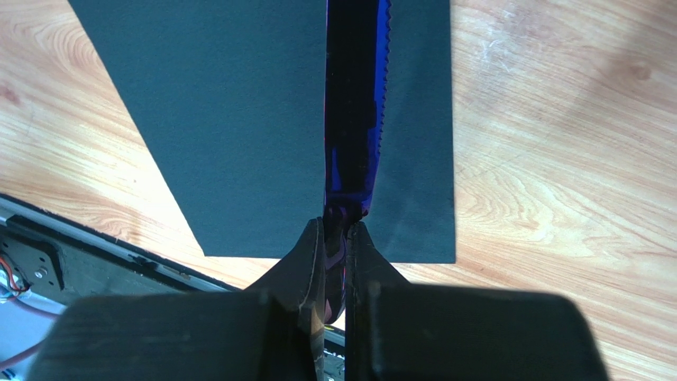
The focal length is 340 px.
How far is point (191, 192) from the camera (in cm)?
24.9
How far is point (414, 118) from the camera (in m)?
0.178
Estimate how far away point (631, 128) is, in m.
0.156
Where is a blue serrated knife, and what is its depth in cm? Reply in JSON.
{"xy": [358, 17], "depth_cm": 9.9}
